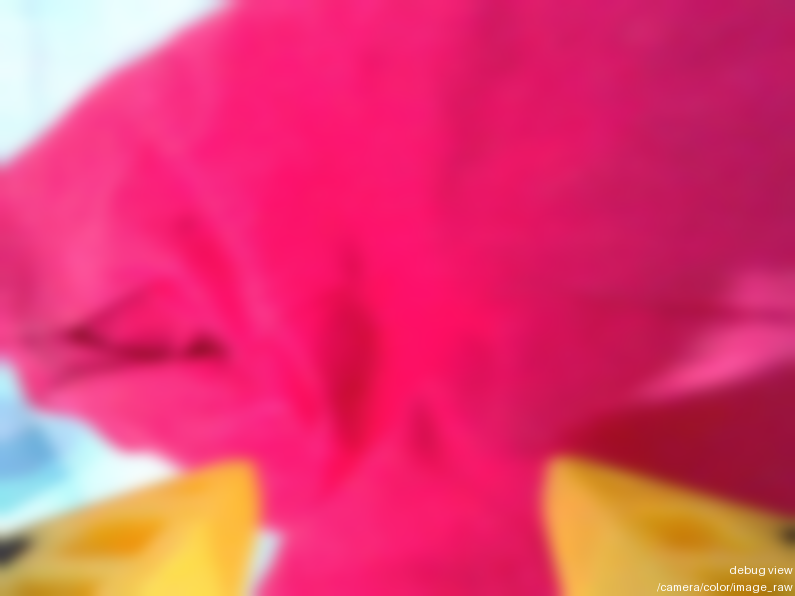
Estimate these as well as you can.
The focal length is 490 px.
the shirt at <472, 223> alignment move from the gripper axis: right: 2 cm, up: 4 cm
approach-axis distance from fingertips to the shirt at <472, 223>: 5 cm
